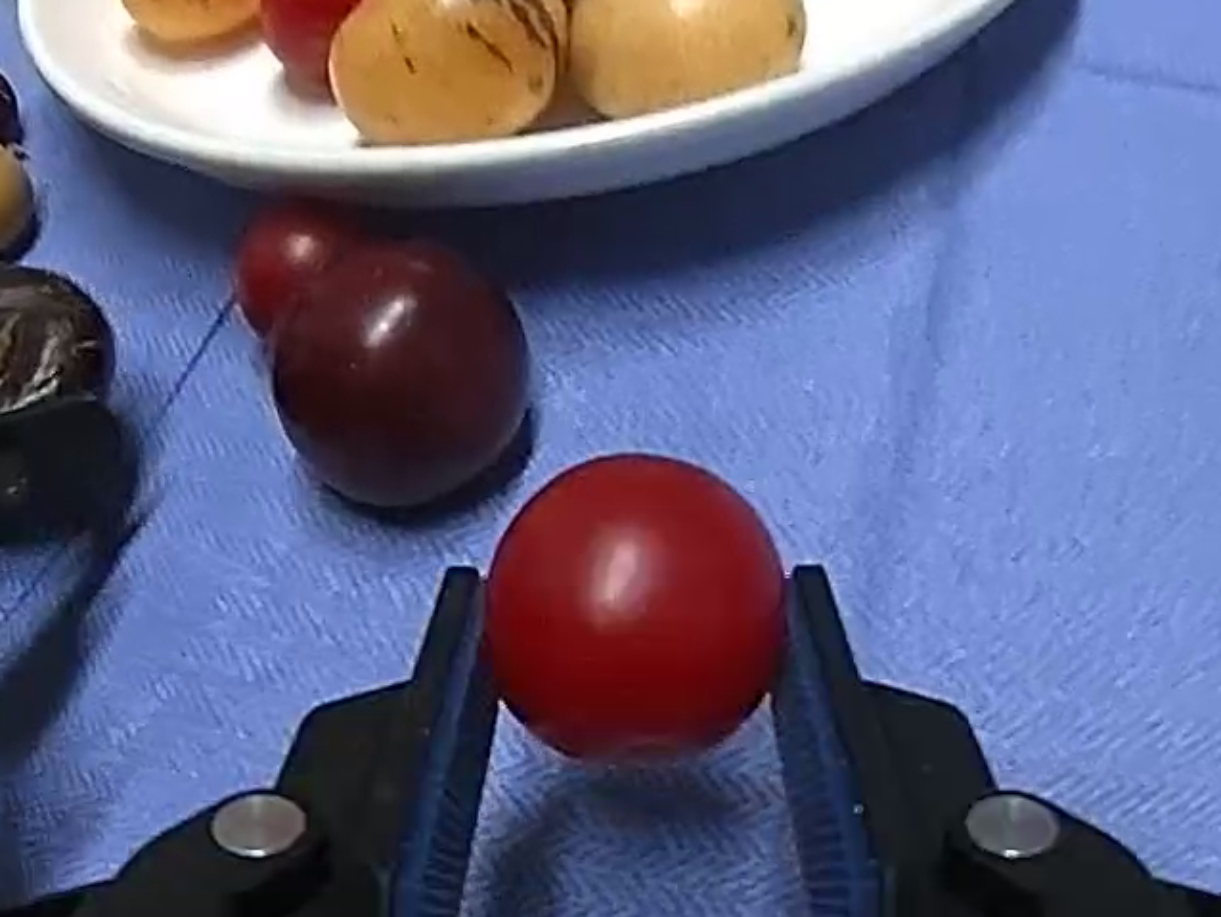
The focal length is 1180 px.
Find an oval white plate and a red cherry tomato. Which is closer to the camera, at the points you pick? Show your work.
Oval white plate: at (864, 0), depth ≈ 24.2 cm
Red cherry tomato: at (630, 588), depth ≈ 10.4 cm
Compare the depths: 10.4 < 24.2
Answer: red cherry tomato
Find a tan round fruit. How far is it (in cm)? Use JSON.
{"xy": [684, 18], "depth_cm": 19.7}
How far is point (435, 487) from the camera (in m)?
0.171
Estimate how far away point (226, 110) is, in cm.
24.0
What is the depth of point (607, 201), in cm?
22.2
